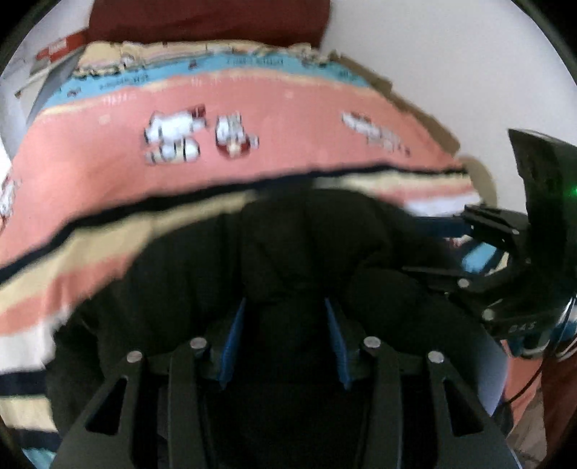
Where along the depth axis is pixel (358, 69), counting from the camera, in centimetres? 89.5
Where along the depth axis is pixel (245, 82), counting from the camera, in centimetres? 54.8
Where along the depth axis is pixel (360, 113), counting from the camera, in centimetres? 64.4
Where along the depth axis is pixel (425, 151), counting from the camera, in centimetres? 63.9
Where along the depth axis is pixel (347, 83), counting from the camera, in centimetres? 79.4
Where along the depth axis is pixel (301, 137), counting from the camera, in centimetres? 45.0
